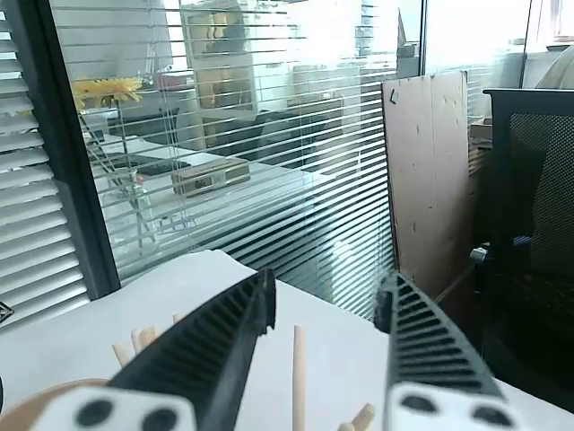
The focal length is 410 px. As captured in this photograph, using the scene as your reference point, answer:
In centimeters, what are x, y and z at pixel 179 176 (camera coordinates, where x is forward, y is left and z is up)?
(69.4, 17.4, 5.5)

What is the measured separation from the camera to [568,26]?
174.0 cm

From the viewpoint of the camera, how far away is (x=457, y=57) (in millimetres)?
1260

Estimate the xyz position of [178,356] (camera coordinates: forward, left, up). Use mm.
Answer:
(92, 23, -33)

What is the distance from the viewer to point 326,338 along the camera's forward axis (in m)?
0.476

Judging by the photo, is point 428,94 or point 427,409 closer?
point 427,409

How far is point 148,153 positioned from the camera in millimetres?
651

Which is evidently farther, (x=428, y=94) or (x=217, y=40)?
(x=428, y=94)

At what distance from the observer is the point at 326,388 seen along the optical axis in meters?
0.413

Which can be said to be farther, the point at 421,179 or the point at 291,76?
the point at 421,179

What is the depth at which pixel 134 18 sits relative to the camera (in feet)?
1.955

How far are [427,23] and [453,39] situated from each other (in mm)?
160

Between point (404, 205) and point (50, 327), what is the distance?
31.29 inches

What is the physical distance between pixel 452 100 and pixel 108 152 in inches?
37.09

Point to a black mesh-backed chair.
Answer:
(538,207)

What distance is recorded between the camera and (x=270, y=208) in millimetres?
842

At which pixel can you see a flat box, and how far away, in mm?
(211, 175), 737 mm

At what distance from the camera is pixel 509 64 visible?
5.067 feet

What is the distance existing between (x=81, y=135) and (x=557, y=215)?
732 millimetres
